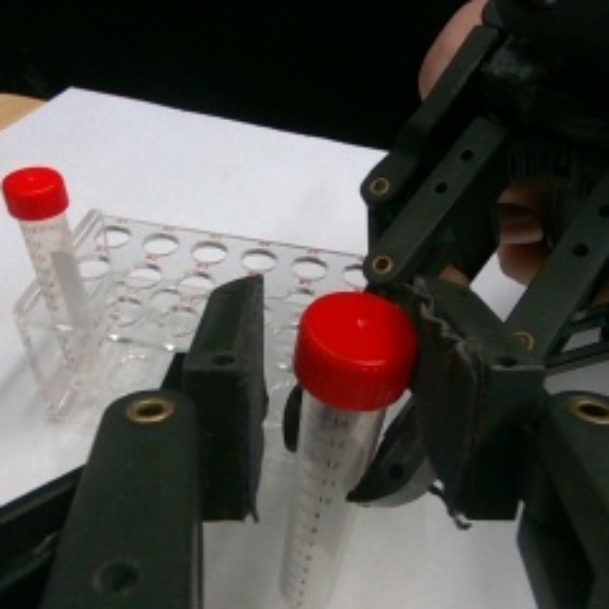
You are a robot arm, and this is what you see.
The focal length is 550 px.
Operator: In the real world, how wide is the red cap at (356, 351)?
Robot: 2.1 cm
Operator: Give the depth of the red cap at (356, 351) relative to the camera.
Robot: 9.3 cm
